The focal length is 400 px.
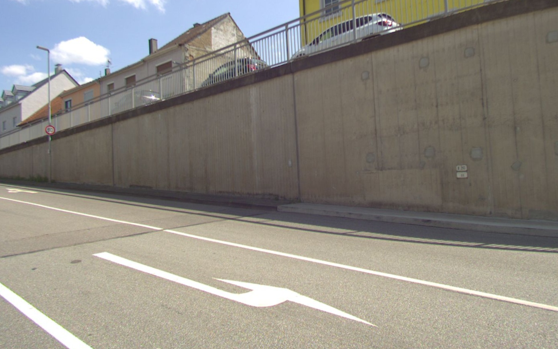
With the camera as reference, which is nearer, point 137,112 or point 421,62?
point 421,62

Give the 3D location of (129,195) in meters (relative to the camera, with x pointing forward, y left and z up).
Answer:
(16.80, 6.22, -0.85)

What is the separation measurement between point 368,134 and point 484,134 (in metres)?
2.81

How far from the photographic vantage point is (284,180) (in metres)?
12.5

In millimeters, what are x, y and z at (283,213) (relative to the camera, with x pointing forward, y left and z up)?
(10973, -131, -1010)

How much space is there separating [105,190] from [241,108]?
30.7ft

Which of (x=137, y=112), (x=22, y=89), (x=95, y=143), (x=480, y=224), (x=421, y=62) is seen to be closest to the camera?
(x=480, y=224)

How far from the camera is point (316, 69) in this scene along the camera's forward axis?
457 inches

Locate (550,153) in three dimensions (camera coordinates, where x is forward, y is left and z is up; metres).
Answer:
(8.12, -5.55, 0.41)

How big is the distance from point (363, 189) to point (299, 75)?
12.7 feet

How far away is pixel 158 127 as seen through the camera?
1730 cm

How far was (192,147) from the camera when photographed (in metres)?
15.7

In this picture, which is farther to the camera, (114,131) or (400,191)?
(114,131)

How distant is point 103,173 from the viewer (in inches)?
821

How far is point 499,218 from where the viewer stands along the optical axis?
8426 mm

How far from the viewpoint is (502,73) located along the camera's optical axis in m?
8.49

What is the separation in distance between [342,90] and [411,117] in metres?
2.15

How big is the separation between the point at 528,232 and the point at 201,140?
11.2 meters

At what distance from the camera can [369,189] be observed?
10587 mm

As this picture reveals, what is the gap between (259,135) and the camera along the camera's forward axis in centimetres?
1319

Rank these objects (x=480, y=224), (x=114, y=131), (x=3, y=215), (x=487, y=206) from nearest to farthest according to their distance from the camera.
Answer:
(x=480, y=224)
(x=487, y=206)
(x=3, y=215)
(x=114, y=131)

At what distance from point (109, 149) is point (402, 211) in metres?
15.9

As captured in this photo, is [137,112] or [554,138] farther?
[137,112]
